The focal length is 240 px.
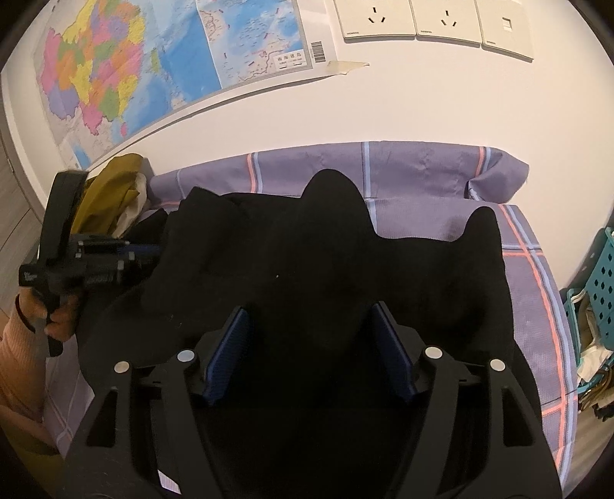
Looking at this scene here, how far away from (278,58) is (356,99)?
0.117m

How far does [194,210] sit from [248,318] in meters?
0.125

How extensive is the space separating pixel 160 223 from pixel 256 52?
26.7 cm

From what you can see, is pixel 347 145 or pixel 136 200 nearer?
pixel 347 145

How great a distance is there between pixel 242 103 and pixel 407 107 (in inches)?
8.95

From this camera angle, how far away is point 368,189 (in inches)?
12.44

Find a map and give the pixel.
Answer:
(153, 57)

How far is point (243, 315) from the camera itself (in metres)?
0.110

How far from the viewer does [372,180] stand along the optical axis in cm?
30.7

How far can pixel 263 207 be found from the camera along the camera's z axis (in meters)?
0.235

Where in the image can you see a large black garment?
[345, 268]

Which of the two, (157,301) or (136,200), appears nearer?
(157,301)

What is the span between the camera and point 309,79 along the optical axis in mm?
246

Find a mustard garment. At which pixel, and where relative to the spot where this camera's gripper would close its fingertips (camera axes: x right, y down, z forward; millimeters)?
[111, 188], offset (-352, -144, 177)

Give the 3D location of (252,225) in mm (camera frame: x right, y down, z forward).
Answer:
(-51, -21, 215)

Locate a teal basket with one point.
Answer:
(603, 284)

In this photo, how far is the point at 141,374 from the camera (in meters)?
0.063

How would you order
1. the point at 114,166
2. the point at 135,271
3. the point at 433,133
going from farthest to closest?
the point at 114,166 > the point at 433,133 > the point at 135,271

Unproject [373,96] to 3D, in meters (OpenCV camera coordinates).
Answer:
(0.083, -0.190, 0.243)

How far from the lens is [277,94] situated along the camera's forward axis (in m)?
0.269

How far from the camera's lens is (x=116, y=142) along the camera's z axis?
0.376 meters

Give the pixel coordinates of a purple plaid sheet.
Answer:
(422, 169)
